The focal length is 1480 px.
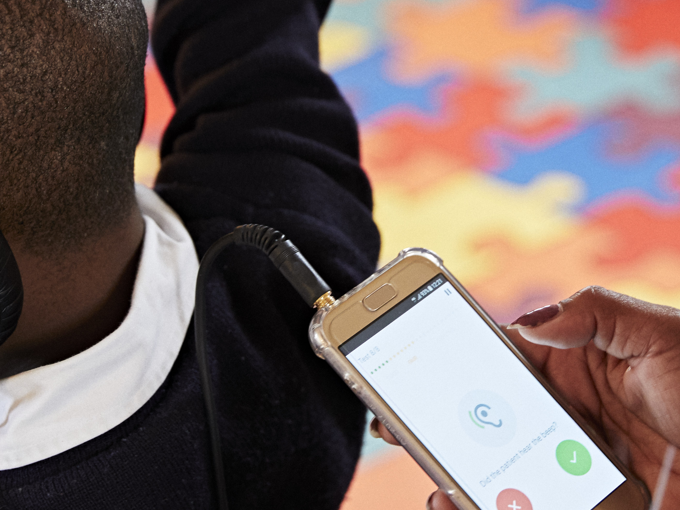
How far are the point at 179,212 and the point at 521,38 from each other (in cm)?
185

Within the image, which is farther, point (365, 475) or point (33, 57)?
point (365, 475)

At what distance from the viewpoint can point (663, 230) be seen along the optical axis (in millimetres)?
2239

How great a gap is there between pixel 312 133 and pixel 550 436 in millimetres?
279

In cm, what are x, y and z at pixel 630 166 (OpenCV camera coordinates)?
(47, -14, 240)

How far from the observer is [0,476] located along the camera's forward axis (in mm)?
846

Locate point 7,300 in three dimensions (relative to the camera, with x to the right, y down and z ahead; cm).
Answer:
(-19, 3, 85)

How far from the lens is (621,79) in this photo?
8.60 feet

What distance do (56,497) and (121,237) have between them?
0.56 ft

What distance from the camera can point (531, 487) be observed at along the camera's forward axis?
93 centimetres

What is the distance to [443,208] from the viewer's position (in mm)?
2361

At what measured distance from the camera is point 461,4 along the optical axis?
2927 millimetres

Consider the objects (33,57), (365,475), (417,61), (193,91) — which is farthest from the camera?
(417,61)

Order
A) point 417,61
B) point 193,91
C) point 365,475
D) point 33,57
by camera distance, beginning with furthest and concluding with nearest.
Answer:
point 417,61
point 365,475
point 193,91
point 33,57

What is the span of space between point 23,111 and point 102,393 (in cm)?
17

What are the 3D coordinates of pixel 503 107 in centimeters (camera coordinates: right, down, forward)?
(29, -26, 260)

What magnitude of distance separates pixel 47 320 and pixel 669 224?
149cm

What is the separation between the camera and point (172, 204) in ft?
3.39

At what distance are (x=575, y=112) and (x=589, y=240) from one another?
0.39 meters

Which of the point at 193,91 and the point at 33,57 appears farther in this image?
the point at 193,91

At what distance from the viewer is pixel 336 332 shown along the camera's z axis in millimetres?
917

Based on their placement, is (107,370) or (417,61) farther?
(417,61)

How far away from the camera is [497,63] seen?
2.73 meters
